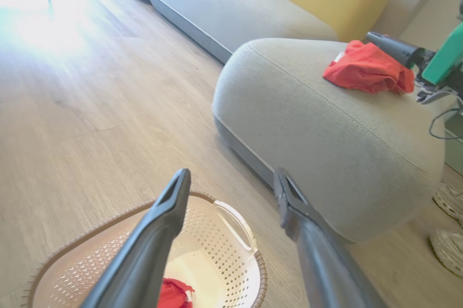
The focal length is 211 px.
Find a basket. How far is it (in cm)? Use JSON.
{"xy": [231, 223], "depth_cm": 38.2}
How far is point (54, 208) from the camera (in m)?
0.44
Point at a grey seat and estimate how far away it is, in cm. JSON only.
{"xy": [331, 141], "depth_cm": 43.8}
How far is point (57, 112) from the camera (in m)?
0.60
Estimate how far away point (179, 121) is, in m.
0.75
